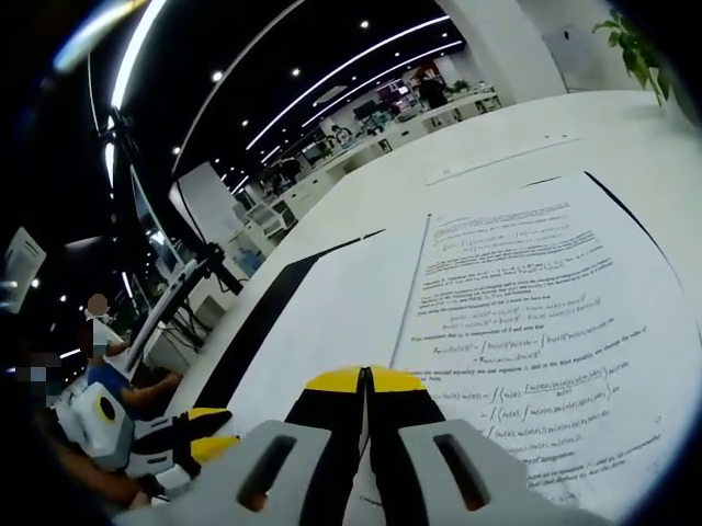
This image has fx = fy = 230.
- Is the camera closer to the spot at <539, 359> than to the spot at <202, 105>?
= yes
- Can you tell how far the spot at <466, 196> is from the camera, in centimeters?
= 24.6
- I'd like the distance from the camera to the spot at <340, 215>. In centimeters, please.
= 48.6
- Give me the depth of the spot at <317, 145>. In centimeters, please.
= 509.0
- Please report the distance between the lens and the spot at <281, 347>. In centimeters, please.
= 21.6
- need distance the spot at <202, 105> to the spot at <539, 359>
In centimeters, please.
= 380.2
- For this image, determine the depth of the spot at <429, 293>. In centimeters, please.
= 15.5
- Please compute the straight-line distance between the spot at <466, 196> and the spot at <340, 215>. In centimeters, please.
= 29.4
